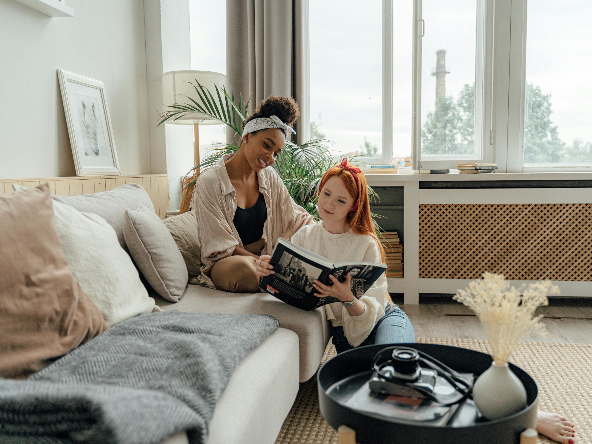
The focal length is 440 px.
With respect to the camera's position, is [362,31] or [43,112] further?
[362,31]

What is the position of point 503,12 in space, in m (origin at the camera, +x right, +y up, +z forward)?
(1.38, 1.39, 2.86)

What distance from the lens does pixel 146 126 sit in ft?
9.49

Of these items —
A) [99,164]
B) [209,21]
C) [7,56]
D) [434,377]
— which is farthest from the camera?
[209,21]

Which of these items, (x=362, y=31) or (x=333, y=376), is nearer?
(x=333, y=376)

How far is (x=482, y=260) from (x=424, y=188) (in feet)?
2.02

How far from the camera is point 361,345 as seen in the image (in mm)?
1572

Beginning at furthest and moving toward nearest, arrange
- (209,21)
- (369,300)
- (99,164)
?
(209,21) > (99,164) > (369,300)

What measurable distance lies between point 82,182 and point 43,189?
1.01m

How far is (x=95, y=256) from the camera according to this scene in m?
1.26

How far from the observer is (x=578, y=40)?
9.37 ft

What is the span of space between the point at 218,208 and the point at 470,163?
1973mm

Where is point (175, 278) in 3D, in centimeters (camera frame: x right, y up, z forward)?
(-44, -21, 160)

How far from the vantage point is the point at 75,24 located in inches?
86.4

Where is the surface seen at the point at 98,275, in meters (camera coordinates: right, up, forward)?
(-0.56, -0.15, 1.24)

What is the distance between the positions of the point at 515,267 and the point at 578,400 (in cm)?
132

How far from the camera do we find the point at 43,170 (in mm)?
2006

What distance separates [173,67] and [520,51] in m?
2.36

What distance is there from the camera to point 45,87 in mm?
2010

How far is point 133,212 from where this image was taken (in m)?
1.57

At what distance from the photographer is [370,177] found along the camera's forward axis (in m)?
2.91

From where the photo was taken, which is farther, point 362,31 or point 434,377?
point 362,31

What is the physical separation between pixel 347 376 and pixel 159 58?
8.28ft
